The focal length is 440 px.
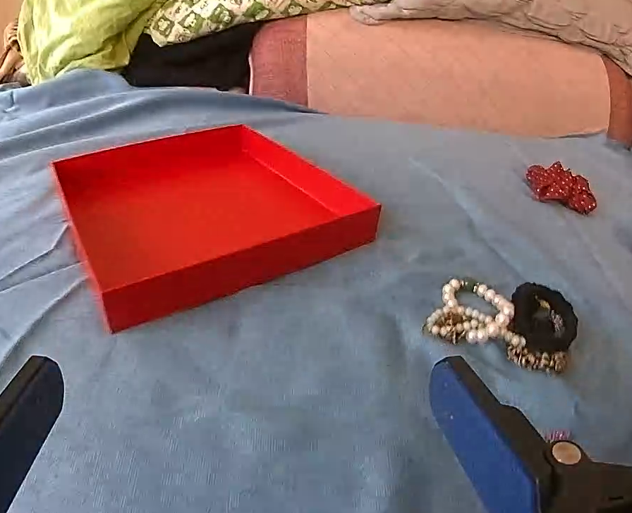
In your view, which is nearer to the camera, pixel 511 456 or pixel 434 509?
pixel 511 456

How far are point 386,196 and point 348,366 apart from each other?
24.1 cm

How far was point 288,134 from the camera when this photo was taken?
1.942 feet

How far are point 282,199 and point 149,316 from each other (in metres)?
0.202

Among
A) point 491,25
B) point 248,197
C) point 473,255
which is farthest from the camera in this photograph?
point 491,25

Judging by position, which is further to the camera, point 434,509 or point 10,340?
point 10,340

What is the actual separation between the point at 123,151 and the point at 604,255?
53.7cm

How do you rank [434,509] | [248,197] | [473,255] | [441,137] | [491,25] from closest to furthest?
[434,509]
[473,255]
[248,197]
[441,137]
[491,25]

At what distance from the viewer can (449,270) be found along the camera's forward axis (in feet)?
1.160

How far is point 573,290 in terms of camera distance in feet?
1.117

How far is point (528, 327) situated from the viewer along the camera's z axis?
10.62 inches

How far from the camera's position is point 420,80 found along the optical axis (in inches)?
27.52

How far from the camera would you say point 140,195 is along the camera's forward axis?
0.404m

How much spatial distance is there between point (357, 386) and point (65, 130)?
516 millimetres

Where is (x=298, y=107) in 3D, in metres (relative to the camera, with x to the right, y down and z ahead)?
(-0.025, -0.253, 0.708)

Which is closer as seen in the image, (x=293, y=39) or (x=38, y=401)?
(x=38, y=401)

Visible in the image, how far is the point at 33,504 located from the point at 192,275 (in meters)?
0.173

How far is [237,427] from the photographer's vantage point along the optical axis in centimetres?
21.3

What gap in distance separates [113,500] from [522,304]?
283mm

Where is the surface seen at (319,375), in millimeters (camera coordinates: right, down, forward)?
(3, 70, 249)

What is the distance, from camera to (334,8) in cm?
67.9

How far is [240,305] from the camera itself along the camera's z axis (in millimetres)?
296

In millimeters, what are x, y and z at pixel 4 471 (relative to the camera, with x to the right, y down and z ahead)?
(-61, 46, 64)
